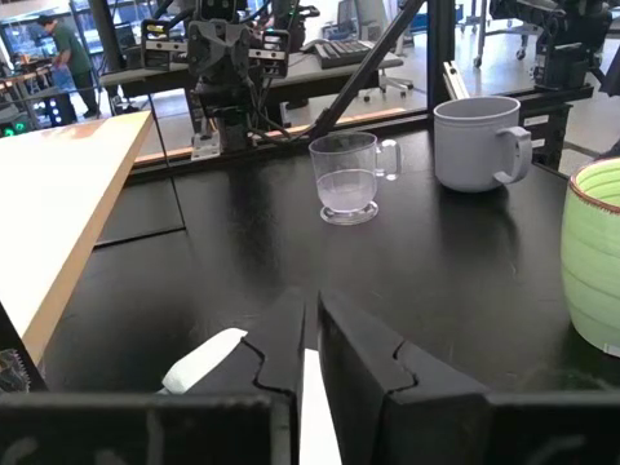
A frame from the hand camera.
### If the green mug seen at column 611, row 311 were perfectly sharp in this shot, would any blur on the handle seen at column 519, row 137 come from it being behind the focus or in front of the focus?
behind the focus

### With pixel x increasing to the right, is the handle's x-coordinate minus the image centre's x negative or positive?
positive

### Someone says the handle is farther from the camera than the green mug. Are they right?
yes

### Pulling the green mug to centre it in the picture: is the leading edge its left or right side?
left

### Someone directly behind the camera, looking where it looks, wants to face the green mug. Should they turn right or left?
right

### From which side should air be blown at the handle to move it toward the photo's middle, left or right?
right

